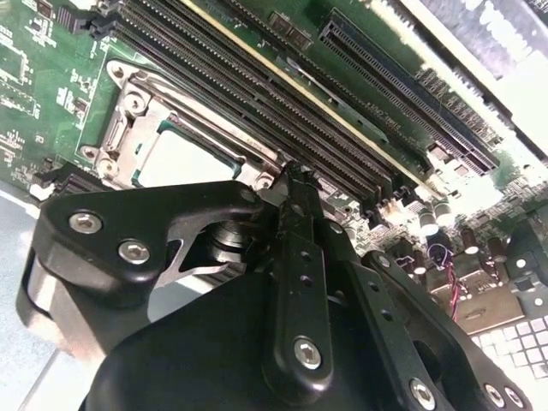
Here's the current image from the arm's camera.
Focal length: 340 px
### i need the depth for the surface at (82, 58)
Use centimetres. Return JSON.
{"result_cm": 14.3}

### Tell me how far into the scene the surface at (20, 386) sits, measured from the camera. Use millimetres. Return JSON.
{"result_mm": 163}

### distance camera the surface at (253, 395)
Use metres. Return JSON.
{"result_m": 0.058}

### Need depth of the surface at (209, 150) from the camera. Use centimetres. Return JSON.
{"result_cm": 15.9}

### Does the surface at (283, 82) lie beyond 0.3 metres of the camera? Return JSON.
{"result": false}

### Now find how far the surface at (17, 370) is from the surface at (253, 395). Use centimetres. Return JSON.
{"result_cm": 16.9}

